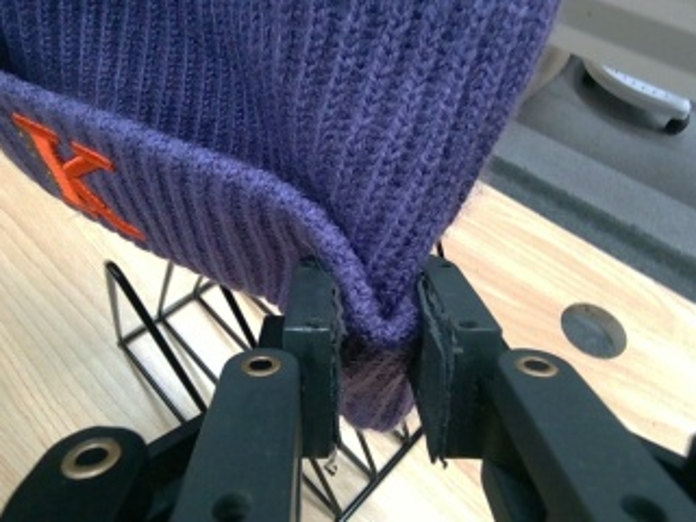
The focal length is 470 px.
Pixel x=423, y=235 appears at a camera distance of 7.8 centimetres.
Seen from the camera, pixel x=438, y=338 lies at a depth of 7.3 centimetres.
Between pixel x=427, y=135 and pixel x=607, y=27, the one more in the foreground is pixel x=427, y=135.
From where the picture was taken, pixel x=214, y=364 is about 32.7 centimetres away.
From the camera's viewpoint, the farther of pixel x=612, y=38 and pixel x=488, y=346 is pixel x=612, y=38.
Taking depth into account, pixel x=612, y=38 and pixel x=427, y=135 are 136.6 centimetres apart.
